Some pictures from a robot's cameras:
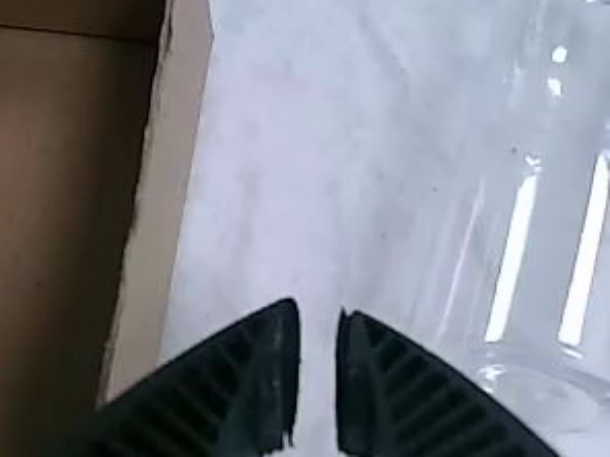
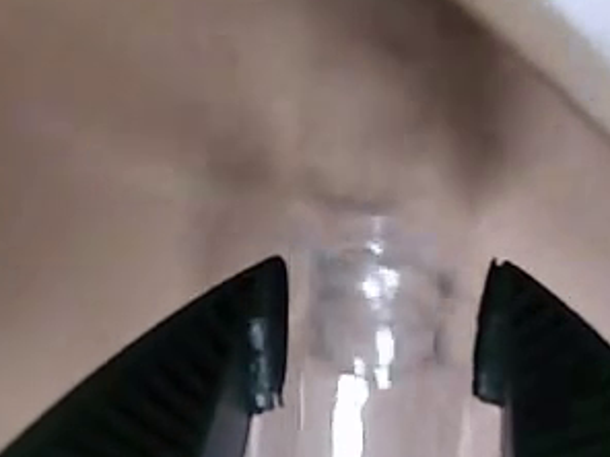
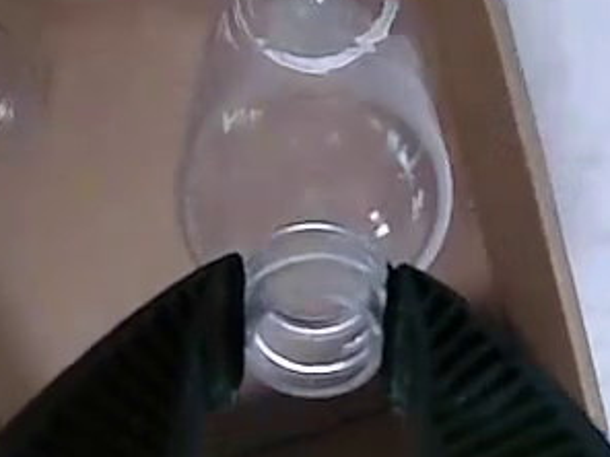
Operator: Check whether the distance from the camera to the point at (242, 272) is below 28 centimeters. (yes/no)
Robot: Yes
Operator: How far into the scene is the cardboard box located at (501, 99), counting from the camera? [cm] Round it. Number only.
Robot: 21
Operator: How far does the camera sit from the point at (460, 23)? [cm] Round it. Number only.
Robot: 22
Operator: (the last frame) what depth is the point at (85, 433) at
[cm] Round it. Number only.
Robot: 10
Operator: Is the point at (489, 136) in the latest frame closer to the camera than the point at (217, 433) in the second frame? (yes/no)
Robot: No
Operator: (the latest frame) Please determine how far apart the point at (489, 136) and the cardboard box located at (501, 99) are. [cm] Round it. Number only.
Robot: 2
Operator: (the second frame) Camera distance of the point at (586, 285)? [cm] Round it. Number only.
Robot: 15
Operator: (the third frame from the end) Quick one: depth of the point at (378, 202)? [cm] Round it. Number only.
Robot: 20
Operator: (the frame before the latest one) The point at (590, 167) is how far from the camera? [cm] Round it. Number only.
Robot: 14
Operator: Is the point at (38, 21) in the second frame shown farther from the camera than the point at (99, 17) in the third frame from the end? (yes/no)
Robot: No
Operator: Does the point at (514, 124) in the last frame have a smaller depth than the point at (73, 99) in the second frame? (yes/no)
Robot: No
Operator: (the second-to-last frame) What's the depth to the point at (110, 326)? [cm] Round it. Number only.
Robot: 15
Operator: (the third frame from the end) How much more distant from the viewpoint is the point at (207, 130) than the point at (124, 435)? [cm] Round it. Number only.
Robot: 11
